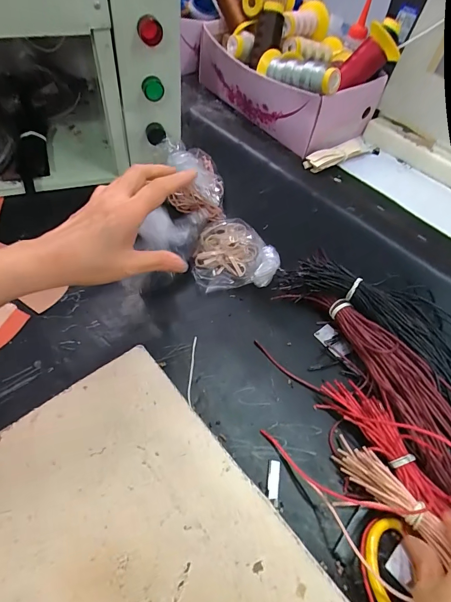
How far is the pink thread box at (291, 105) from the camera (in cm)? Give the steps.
Opposite edges: (198, 61), (373, 115)
Actual size ≈ 31.3 cm
Size in the image = √((373 − 198)² + (115 − 61)²) = 183 px
Focal length ≈ 350 px
Depth = focal length × actual size / size in the image = 350 × 31.3 / 183 = 59.9 cm
